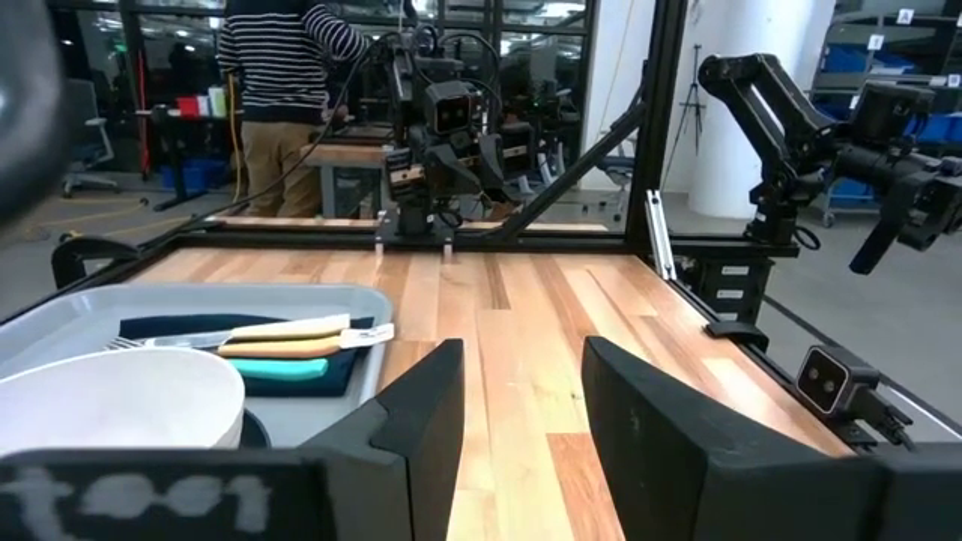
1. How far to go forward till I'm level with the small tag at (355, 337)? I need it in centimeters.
30.7 centimetres
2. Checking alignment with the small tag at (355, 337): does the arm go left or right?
left
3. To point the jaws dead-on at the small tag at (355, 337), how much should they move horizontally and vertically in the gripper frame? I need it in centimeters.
left 13.0 centimetres, down 15.2 centimetres
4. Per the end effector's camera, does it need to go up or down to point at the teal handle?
down
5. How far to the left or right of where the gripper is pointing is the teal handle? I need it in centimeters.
left 18.0 centimetres
